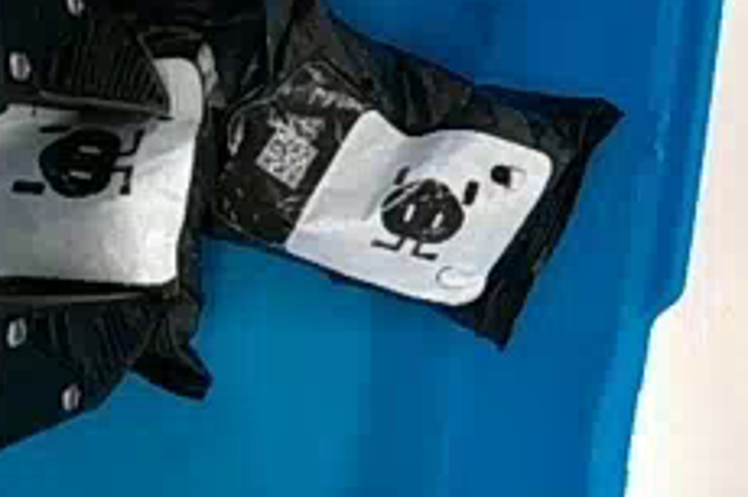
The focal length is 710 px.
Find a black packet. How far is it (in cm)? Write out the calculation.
Pixel: (404, 170)
Endpoints: (244, 85), (557, 238)
Span in pixels = sqrt((557 - 244)^2 + (238 - 85)^2) = 348 px
True span: about 10.0 cm
Depth = focal length * true span / span in pixels = 710 * 10.0 / 348 = 20.4 cm
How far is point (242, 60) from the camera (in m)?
0.189
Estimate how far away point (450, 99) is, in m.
0.211
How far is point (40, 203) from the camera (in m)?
0.169
